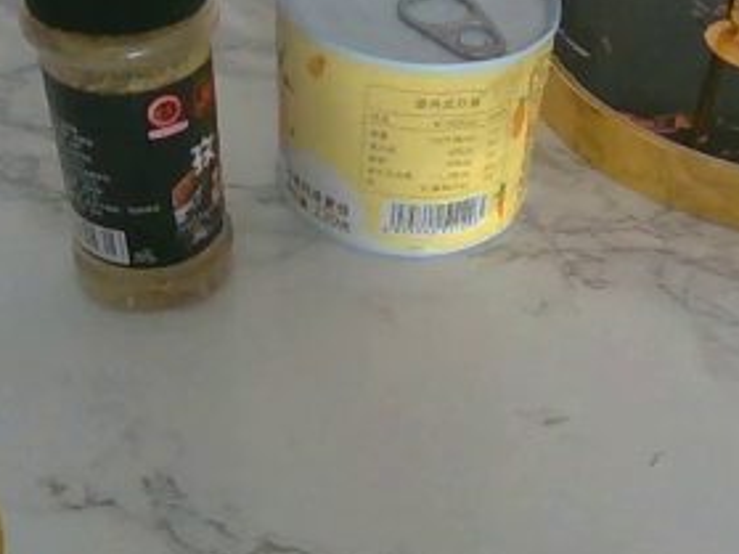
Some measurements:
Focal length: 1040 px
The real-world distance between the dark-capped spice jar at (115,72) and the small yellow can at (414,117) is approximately 7.2 centimetres.
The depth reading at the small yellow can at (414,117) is 25.2 centimetres.
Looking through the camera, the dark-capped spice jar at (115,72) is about 21.7 centimetres away.
